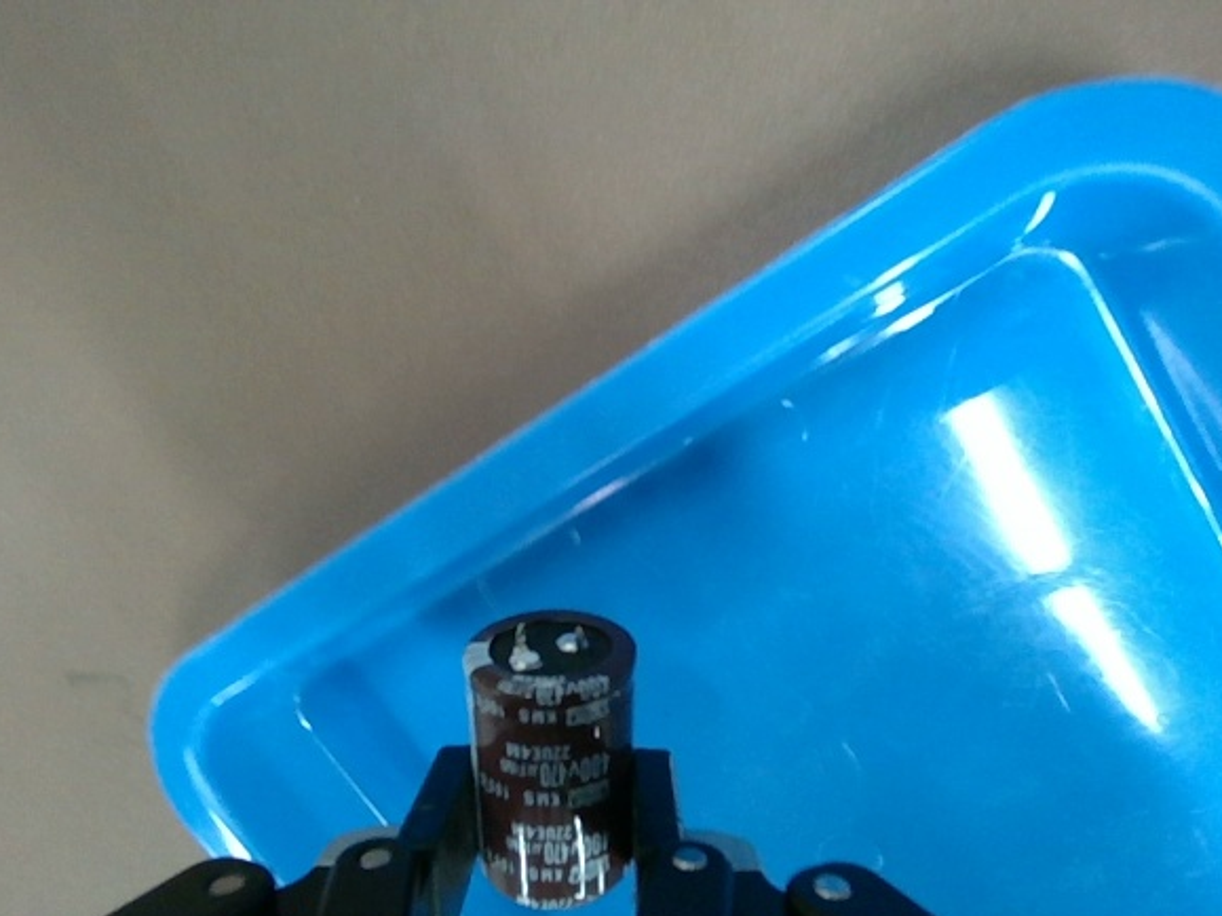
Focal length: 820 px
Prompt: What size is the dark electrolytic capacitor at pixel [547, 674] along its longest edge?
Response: 5 centimetres.

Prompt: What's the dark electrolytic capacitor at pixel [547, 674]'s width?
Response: 3 centimetres.

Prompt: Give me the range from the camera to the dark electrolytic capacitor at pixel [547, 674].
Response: 14 centimetres.

